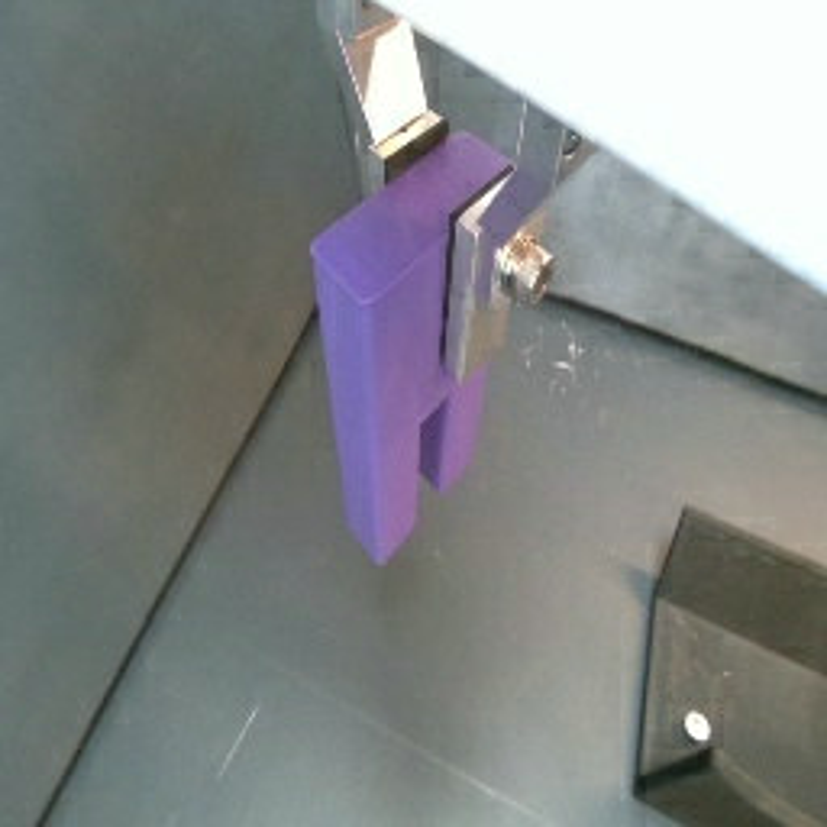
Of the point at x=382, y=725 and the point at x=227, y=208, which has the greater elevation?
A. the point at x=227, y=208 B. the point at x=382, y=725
A.
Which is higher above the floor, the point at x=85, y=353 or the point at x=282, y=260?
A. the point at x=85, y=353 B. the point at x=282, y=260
A.
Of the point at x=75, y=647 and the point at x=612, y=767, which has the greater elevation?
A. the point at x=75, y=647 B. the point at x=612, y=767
A.
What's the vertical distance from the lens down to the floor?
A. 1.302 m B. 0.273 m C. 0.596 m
B.
